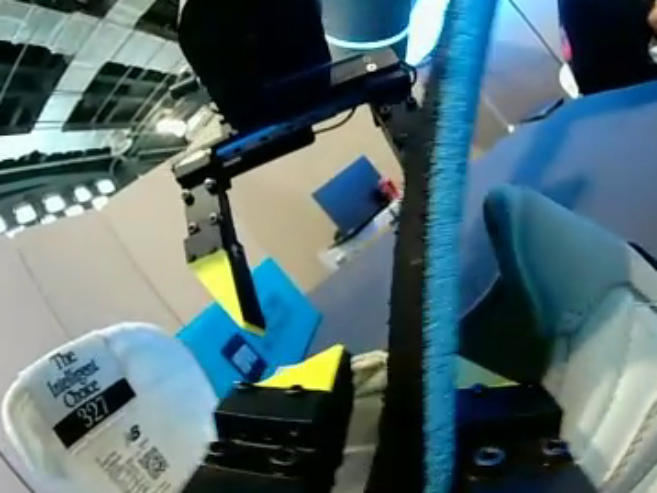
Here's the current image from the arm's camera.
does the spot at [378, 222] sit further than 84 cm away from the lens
Yes
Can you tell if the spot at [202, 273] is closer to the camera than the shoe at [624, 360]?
No
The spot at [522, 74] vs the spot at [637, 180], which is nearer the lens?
The spot at [637, 180]
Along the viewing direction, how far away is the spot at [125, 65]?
Approx. 513.2 cm
